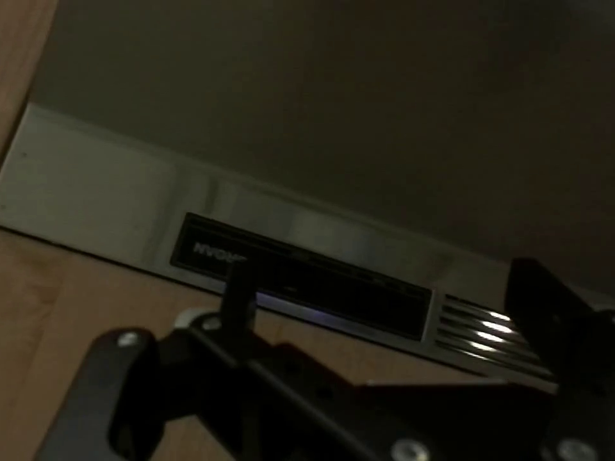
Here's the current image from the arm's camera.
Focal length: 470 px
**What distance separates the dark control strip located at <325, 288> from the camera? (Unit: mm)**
270 millimetres

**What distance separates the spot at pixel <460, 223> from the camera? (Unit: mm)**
264 millimetres

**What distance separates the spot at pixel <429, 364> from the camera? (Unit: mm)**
276 millimetres

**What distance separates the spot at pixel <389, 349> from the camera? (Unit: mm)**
273 millimetres

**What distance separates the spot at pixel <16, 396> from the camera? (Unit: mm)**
237 millimetres

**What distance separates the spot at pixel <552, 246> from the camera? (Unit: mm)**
263 millimetres

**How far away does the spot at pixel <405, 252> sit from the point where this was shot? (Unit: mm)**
281 millimetres

